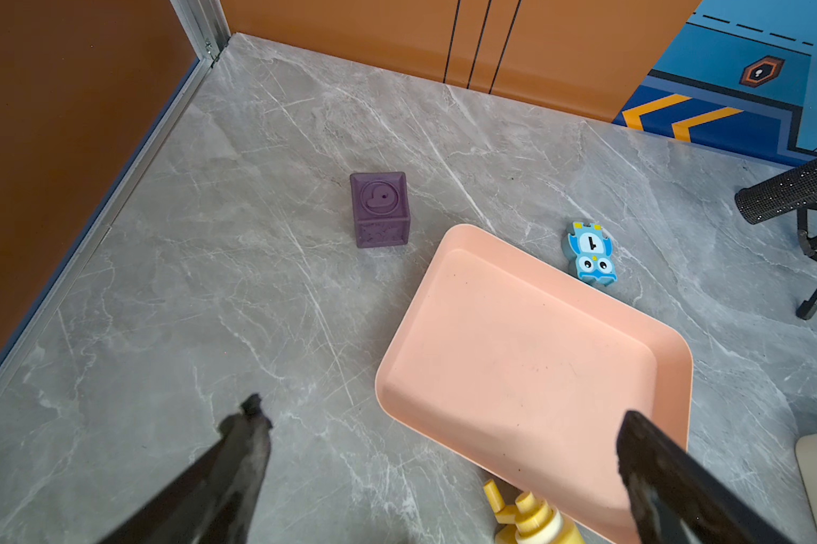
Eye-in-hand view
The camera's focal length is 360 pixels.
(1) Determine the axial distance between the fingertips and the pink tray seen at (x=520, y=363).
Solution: 19.9 cm
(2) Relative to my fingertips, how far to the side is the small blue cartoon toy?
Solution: right: 16.0 cm
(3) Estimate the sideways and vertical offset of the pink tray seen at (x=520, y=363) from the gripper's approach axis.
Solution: right: 7.2 cm / down: 18.5 cm
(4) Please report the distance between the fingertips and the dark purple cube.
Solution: 28.5 cm
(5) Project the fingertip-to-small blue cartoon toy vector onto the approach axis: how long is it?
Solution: 29.2 cm
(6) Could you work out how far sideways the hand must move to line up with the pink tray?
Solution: right: 7.2 cm
